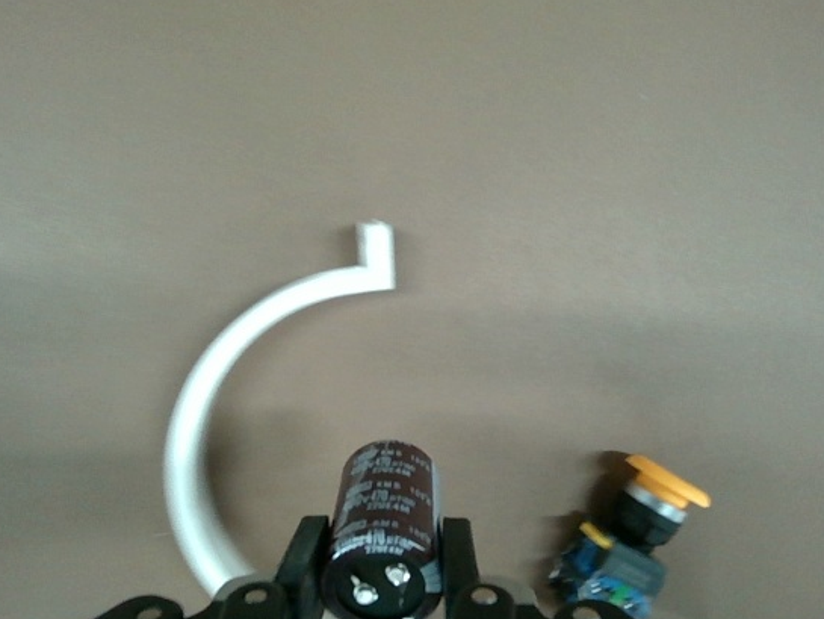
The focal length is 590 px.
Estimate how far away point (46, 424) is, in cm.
22.9
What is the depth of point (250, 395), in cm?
24.2
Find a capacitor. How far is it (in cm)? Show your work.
Position in the image: (380, 535)
Edges: (331, 536), (439, 536)
Apparent span = 439 - 331 = 108 px
Physical span ≈ 2.6 cm
Distance = focal length × physical span / apparent span = 590 × 2.6 / 108 = 14.2 cm
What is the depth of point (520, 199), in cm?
25.7
